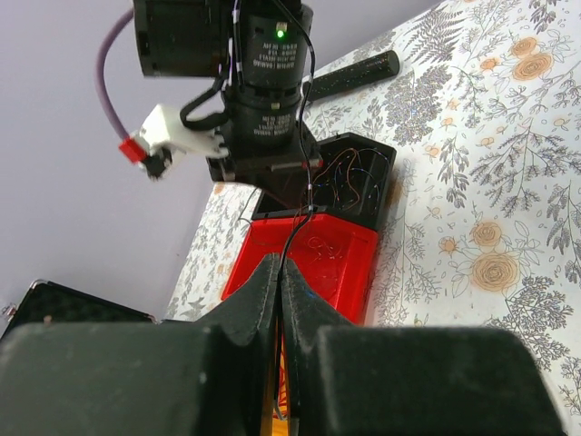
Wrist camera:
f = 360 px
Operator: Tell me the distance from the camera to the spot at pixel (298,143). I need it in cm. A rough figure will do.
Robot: 32 centimeters
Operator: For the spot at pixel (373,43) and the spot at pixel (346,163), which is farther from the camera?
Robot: the spot at pixel (373,43)
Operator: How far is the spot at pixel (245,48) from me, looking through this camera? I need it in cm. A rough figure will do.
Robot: 25 centimeters
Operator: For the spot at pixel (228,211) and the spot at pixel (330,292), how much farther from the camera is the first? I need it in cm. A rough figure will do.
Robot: 29 centimeters
